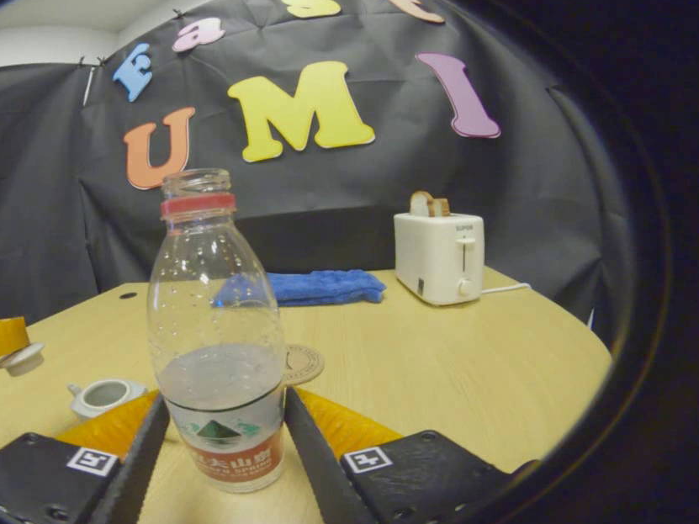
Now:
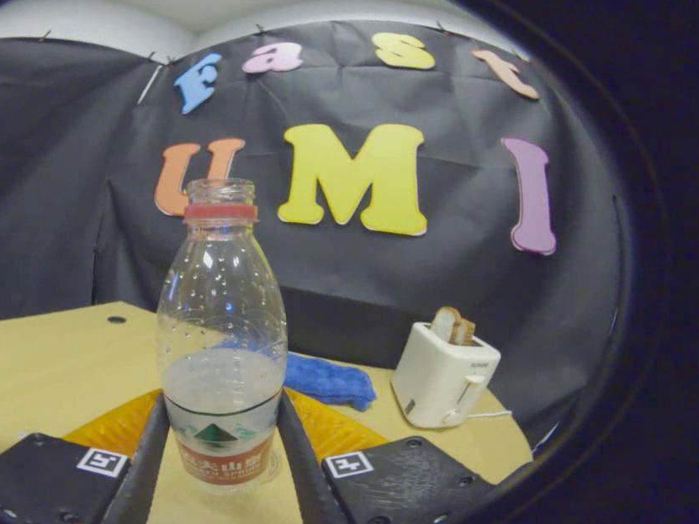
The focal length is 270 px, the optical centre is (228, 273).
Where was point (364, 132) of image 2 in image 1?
[296, 74]
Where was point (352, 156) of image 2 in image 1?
[291, 94]
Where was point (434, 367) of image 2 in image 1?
[425, 242]
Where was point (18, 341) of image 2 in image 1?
[43, 336]
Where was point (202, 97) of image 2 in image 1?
[143, 82]
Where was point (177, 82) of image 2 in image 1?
[115, 76]
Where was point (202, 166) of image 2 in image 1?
[163, 139]
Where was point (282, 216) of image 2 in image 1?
[247, 158]
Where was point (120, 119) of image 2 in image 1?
[72, 123]
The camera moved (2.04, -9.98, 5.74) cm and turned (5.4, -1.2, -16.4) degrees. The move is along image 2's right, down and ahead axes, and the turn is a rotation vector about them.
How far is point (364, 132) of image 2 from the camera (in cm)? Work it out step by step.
Match in image 1: (296, 74)
Lens distortion: too large to triangulate
Depth ≈ 54.6 cm
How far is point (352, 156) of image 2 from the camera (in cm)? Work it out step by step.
Match in image 1: (291, 94)
Lens distortion: too large to triangulate
Depth ≈ 56.6 cm
